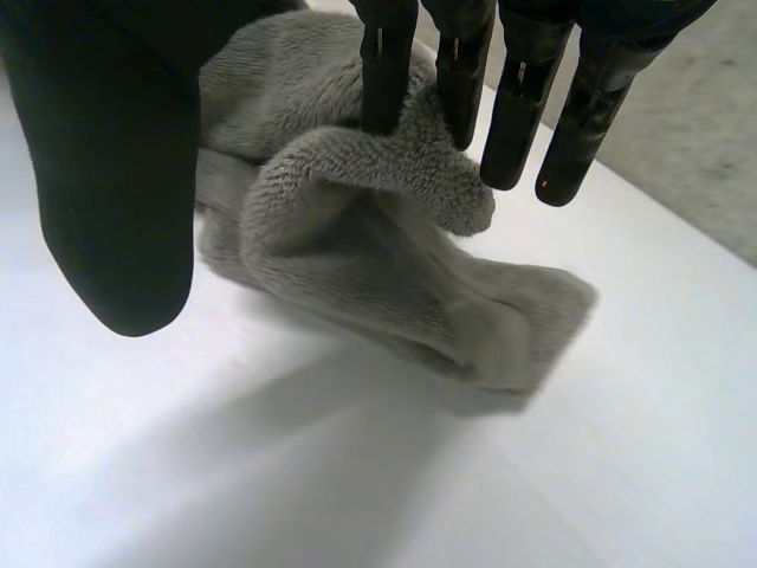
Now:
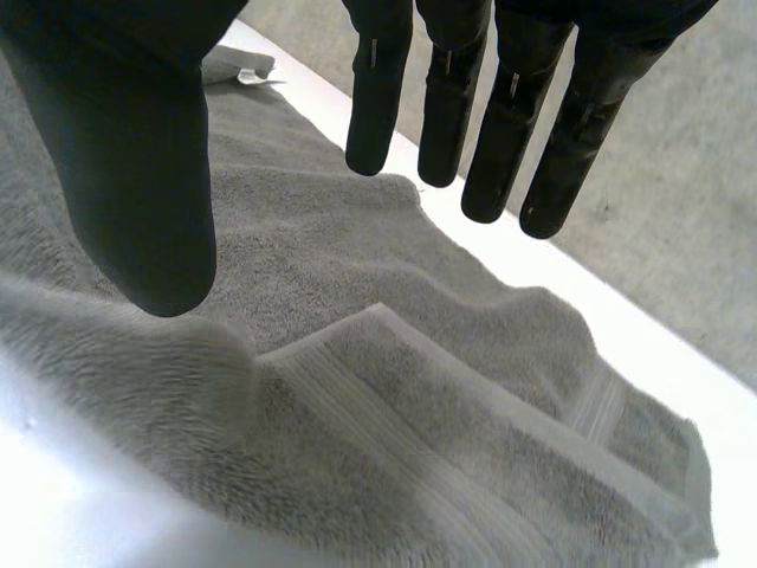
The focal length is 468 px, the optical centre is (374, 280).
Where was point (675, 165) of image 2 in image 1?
out of view
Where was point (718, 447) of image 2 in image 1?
out of view
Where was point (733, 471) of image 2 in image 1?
out of view
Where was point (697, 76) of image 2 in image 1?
out of view
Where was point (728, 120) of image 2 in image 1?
out of view
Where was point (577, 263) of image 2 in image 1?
[688, 224]
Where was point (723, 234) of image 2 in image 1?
out of view
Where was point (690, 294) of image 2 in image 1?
out of view
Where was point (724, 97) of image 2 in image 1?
out of view
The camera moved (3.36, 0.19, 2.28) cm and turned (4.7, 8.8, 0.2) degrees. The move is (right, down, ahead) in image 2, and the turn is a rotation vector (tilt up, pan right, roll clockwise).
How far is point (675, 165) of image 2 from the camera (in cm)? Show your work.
Same point in image 1: out of view, so can't triangulate
Depth ≈ 55.3 cm
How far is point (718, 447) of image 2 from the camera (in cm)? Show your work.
Same point in image 1: out of view, so can't triangulate
Depth ≈ 40.5 cm
